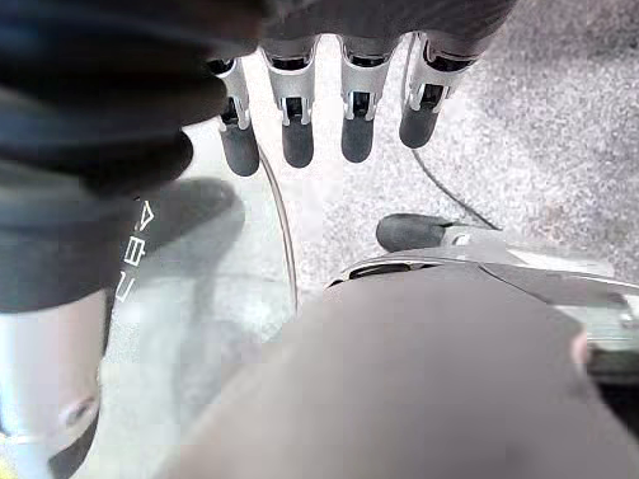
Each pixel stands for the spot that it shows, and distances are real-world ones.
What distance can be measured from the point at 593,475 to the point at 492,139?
56.3cm

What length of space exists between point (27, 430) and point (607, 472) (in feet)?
0.419

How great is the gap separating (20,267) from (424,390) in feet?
0.355

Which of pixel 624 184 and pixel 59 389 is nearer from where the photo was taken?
pixel 59 389

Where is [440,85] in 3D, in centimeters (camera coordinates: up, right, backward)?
(5.6, 4.4, -14.5)

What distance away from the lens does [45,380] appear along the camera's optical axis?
0.063 m

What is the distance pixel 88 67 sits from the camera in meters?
0.045

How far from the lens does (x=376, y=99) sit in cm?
16.9

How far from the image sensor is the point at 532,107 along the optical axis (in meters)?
0.573

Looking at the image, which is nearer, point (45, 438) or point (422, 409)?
point (45, 438)

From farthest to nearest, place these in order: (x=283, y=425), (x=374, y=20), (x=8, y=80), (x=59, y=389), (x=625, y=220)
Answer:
1. (x=625, y=220)
2. (x=283, y=425)
3. (x=374, y=20)
4. (x=59, y=389)
5. (x=8, y=80)

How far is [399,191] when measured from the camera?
578mm

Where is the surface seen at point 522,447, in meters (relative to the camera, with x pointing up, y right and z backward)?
(-0.054, 0.052, -0.103)

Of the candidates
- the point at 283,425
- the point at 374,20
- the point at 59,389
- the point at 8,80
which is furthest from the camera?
the point at 283,425

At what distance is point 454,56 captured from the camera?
0.398 feet

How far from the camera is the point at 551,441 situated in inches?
4.16

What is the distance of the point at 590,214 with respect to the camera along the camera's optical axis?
53.2cm

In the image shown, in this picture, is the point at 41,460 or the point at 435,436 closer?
the point at 41,460

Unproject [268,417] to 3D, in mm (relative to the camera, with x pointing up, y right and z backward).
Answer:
(-62, -18, -140)

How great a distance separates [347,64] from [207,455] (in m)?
0.150

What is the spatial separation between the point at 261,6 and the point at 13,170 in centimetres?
4.2

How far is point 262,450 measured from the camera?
12.5 cm

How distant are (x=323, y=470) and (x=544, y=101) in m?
0.619
